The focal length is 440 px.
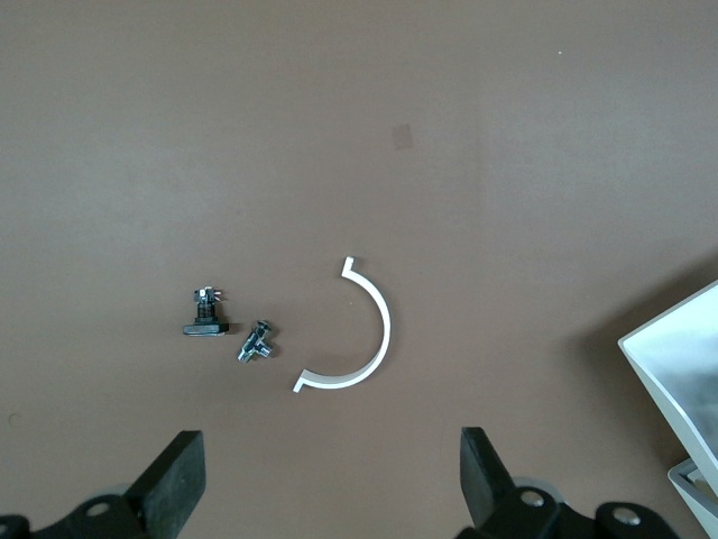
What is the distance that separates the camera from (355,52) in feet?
1.771

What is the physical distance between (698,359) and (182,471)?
61.6 centimetres

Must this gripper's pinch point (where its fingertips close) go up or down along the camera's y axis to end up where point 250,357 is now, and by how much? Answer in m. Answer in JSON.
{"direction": "down", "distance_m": 0.051}

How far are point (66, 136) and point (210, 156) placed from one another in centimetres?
20.1

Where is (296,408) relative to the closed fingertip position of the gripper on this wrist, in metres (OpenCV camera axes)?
(-0.081, 0.123, 0.439)

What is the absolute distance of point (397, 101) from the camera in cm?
54.4

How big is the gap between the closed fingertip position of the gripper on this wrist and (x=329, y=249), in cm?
42.1

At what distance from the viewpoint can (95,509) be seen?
0.337 feet

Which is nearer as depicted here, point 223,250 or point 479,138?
point 479,138

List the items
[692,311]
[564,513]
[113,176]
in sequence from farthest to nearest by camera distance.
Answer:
[113,176]
[692,311]
[564,513]

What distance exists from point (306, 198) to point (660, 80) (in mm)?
454

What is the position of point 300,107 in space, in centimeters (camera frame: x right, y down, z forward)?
(-8.0, -21.3, 55.3)

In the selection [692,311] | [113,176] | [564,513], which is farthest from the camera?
[113,176]

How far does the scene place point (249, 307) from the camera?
0.591 m

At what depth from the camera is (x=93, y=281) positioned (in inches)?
23.71

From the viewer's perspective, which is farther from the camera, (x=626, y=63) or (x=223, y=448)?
(x=223, y=448)

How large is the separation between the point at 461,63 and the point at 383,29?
0.106 metres

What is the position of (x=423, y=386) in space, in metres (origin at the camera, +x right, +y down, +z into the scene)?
(0.082, 0.152, 0.587)

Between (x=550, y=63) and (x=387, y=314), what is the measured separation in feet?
1.209

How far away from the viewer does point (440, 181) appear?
55.2 cm

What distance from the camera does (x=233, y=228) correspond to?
1.899 ft

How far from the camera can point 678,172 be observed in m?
0.530

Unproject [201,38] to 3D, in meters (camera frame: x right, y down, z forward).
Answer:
(-0.206, -0.301, 0.551)

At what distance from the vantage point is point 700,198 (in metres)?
0.532

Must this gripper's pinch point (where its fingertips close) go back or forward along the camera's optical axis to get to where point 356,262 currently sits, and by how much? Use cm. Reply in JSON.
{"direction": "forward", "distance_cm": 40.8}

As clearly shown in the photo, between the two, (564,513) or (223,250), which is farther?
(223,250)

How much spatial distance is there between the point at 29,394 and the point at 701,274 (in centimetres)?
93.5
